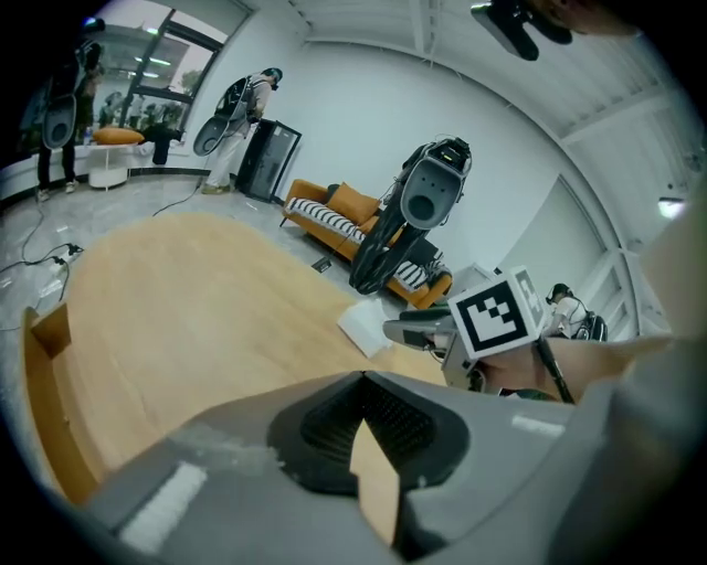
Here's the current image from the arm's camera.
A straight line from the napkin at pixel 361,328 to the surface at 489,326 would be 0.22 meters long.
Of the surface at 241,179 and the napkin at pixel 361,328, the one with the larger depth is the surface at 241,179.
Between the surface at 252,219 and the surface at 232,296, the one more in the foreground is the surface at 232,296.
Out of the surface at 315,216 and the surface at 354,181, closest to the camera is the surface at 315,216.
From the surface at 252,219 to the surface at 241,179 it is 1.00 meters.
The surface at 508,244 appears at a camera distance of 1.47 meters.
